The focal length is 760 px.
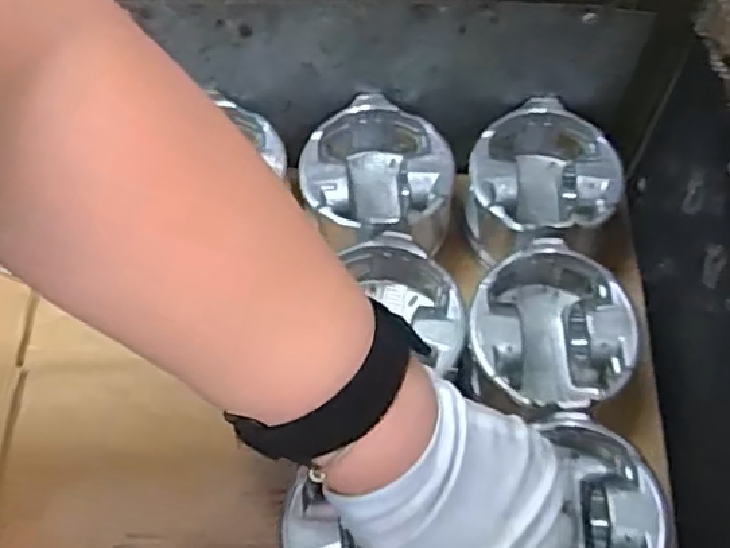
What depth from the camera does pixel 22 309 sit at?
1.773 ft

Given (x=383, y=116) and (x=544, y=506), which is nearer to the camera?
(x=544, y=506)

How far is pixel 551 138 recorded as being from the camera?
546 millimetres

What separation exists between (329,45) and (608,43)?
17.4cm

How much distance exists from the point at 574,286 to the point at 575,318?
0.106 feet

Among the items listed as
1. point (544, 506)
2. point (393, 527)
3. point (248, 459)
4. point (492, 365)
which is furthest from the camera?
point (248, 459)

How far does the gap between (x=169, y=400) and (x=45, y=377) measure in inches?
3.30

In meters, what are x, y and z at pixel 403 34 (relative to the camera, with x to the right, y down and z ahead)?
(0.024, -0.148, 0.466)

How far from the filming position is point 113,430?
502 mm

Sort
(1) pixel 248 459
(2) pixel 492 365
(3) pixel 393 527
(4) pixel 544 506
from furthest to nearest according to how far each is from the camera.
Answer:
(1) pixel 248 459
(2) pixel 492 365
(4) pixel 544 506
(3) pixel 393 527

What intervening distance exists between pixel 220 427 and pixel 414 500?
21.0 cm

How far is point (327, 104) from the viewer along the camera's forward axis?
53.1 cm

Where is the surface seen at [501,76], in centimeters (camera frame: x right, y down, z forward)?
(9.1, -13.1, 49.8)

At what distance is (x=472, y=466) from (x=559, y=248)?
0.168 metres

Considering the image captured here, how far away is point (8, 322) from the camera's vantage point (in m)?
0.536

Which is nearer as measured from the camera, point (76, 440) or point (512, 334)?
point (512, 334)

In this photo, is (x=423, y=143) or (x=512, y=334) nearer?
(x=512, y=334)

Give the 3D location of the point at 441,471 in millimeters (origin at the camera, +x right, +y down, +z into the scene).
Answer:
(33, 84, 325)

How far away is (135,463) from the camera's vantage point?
49.3 centimetres

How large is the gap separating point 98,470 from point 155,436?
0.125ft

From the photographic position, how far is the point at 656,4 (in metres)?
0.431

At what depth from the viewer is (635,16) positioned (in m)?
0.442

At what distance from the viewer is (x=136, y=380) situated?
51.7 centimetres
